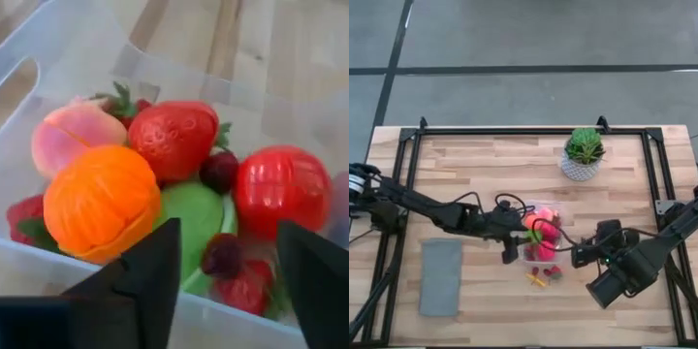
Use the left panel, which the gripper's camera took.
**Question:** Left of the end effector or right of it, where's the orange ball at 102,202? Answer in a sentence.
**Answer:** Relative to the gripper, the orange ball at 102,202 is on the left.

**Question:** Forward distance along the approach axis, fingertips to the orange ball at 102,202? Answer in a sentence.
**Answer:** Along where the gripper points, the separation between its tips and the orange ball at 102,202 is 1.4 cm.

